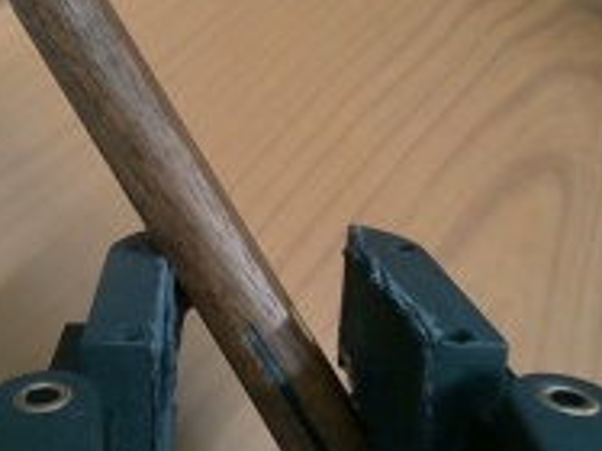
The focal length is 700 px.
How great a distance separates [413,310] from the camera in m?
0.081

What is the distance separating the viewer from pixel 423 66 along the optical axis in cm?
22.7

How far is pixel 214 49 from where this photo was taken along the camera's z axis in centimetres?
18.3

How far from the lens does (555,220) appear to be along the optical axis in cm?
21.3

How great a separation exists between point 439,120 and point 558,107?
0.201 ft

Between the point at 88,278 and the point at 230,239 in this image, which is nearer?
the point at 230,239

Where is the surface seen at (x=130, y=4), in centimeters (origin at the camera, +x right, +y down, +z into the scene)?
(-4.4, -5.7, 17.6)

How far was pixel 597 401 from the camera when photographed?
72 mm

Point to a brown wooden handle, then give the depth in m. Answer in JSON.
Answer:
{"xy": [162, 159], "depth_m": 0.085}

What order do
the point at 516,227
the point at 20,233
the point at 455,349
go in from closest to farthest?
the point at 455,349 → the point at 20,233 → the point at 516,227

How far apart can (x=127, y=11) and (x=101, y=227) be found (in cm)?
6.7

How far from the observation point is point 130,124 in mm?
84

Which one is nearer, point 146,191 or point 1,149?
point 146,191

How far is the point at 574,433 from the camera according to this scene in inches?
2.65

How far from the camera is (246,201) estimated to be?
0.159m

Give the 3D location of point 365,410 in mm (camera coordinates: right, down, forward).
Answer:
(8, 24, 93)

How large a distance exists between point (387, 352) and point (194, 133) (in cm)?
9.2

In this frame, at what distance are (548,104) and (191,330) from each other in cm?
17.4
